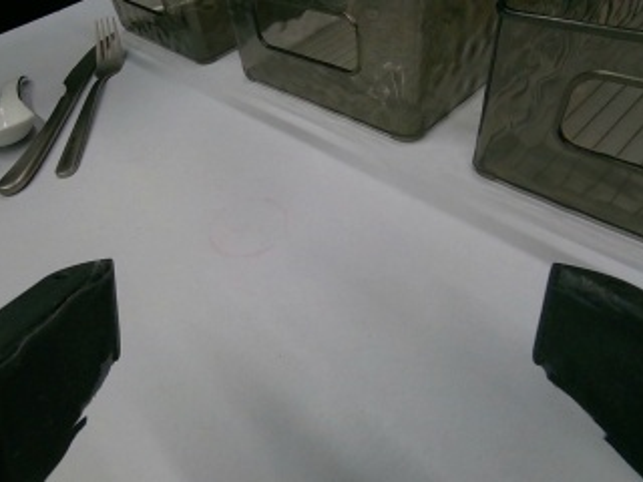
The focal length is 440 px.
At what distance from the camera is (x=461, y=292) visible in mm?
177

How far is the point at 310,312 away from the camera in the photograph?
0.586ft

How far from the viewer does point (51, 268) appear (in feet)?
0.694

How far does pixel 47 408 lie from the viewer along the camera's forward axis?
61mm

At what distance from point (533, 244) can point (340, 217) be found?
0.082 metres

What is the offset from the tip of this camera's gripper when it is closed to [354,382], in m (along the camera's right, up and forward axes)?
(0.013, -0.044, 0.045)

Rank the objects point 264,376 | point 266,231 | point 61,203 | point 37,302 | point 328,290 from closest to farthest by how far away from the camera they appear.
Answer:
point 37,302 → point 264,376 → point 328,290 → point 266,231 → point 61,203

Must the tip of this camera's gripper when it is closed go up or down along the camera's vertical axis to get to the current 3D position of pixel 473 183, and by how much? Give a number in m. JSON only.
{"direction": "up", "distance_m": 0.034}

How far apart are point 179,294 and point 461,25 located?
0.609 ft

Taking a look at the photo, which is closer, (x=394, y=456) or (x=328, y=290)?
(x=394, y=456)

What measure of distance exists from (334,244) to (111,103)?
0.751 ft

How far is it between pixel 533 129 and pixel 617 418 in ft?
0.463

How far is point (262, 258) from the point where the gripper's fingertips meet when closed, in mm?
91

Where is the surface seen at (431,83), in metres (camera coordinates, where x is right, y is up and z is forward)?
(0.054, 0.079, 0.224)

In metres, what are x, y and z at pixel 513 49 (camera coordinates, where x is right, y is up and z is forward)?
(0.072, 0.073, 0.172)

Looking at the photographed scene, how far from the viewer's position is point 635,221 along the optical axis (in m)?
0.182

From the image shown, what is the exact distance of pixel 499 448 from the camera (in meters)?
0.139

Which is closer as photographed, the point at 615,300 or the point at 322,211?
the point at 615,300

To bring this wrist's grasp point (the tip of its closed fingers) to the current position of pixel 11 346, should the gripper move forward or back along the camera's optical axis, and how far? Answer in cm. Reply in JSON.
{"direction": "back", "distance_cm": 5.8}

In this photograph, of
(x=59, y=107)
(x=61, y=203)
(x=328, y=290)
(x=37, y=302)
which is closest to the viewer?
(x=37, y=302)

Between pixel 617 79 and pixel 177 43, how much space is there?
1.014 ft

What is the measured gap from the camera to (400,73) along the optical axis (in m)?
0.216

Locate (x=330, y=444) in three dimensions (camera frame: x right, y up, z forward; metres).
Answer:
(0.003, -0.067, 0.144)

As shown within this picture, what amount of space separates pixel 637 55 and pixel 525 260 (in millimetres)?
78

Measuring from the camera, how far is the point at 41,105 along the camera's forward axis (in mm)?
330

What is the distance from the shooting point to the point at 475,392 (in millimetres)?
151
